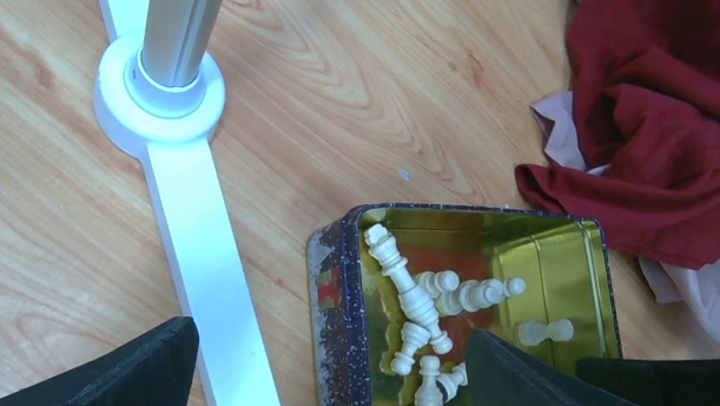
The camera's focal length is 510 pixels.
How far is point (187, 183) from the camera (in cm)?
23.6
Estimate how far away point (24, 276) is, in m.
0.219
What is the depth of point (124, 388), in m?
0.100
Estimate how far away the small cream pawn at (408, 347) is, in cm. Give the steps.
Actual span: about 2.7 cm
Edge pixels: (396, 372), (419, 326)
Span in the image = sqrt((419 - 396)^2 + (372 - 326)^2) = 51 px
Distance from the camera = focal length * actual span / span in the image = 510 * 2.7 / 51 = 27.0 cm
